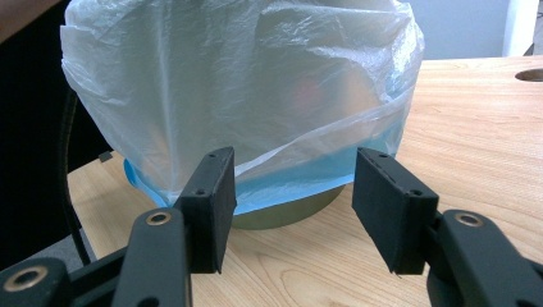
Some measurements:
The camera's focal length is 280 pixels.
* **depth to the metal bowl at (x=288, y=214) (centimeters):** 23.7
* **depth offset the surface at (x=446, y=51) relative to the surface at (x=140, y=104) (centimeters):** 141.5
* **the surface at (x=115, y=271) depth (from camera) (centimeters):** 6.4
